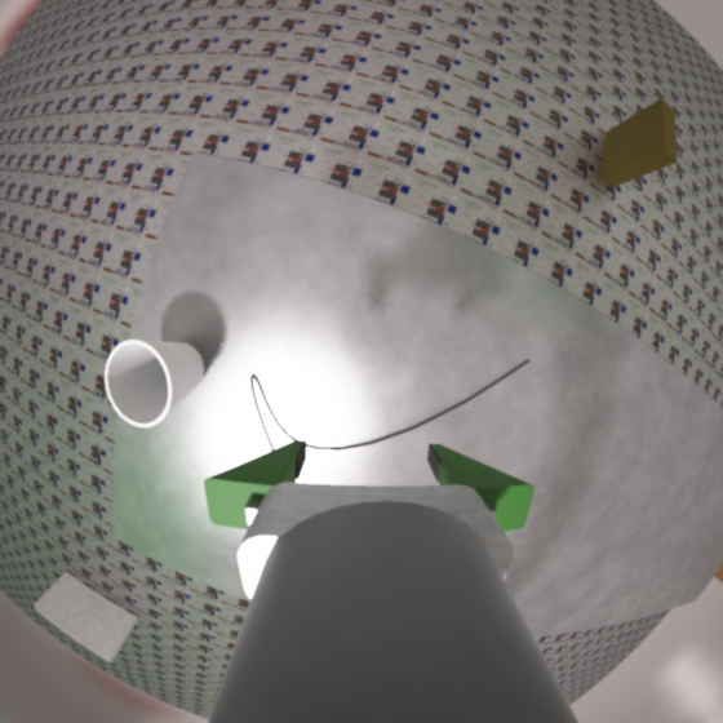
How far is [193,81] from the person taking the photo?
1.020 metres

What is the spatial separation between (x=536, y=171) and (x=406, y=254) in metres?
1.318

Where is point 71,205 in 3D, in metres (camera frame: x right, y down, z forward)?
(-1.481, -0.795, 1.082)

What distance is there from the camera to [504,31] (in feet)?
3.283

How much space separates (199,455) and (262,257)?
236 millimetres

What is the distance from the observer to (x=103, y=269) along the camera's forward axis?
114.6 centimetres

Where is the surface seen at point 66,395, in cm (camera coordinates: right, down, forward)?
(-154.1, 17.9, 122.7)

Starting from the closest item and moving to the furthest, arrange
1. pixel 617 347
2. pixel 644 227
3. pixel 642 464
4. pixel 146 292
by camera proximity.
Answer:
pixel 146 292, pixel 617 347, pixel 642 464, pixel 644 227

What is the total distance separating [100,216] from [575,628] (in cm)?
221.7

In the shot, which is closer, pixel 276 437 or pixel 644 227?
pixel 276 437

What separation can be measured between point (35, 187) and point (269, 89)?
1.506 m

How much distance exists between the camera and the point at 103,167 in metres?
1.064

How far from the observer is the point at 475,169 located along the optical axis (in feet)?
3.738

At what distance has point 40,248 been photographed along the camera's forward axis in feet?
3.615

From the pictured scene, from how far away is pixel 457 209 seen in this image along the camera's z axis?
1.166m

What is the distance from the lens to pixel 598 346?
1.114 feet

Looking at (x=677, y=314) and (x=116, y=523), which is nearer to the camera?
(x=116, y=523)
